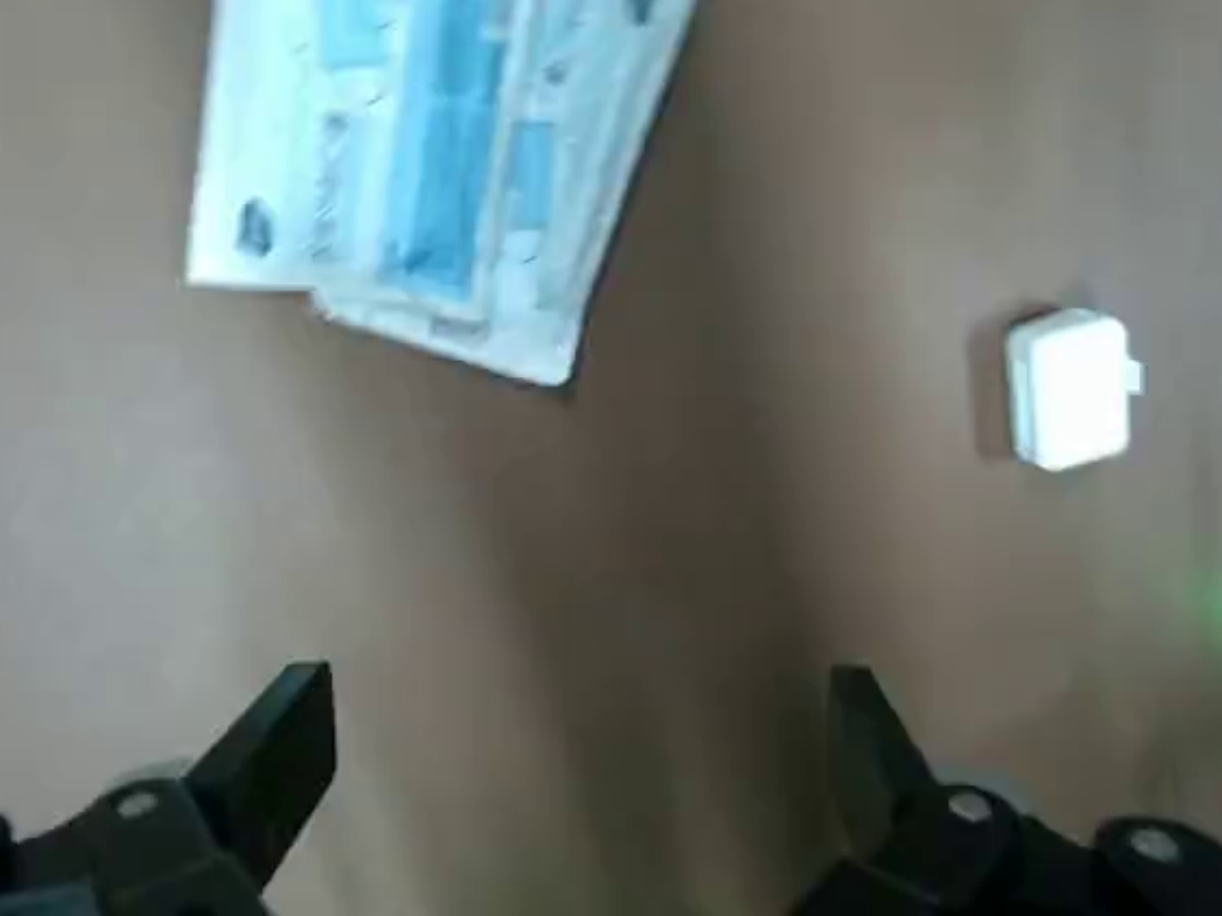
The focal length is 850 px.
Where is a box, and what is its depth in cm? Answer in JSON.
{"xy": [1066, 387], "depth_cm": 60.1}
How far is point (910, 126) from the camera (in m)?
0.55
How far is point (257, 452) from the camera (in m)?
0.45
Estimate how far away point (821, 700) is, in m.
0.64
